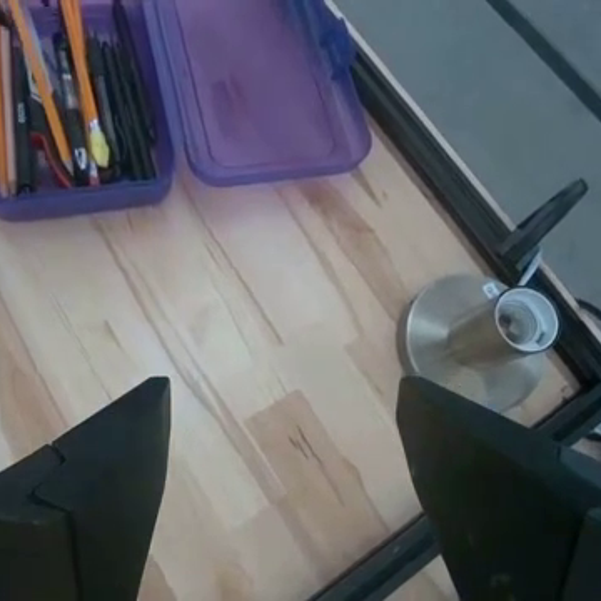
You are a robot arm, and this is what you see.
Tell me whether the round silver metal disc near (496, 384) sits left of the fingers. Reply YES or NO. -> NO.
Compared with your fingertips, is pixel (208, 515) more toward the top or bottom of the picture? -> Bottom.
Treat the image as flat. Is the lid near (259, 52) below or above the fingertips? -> Above.
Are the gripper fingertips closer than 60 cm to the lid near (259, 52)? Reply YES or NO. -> YES.
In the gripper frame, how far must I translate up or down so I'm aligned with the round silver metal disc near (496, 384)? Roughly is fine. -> 12 cm down.
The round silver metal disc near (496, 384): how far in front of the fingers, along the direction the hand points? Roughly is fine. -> 22 cm.
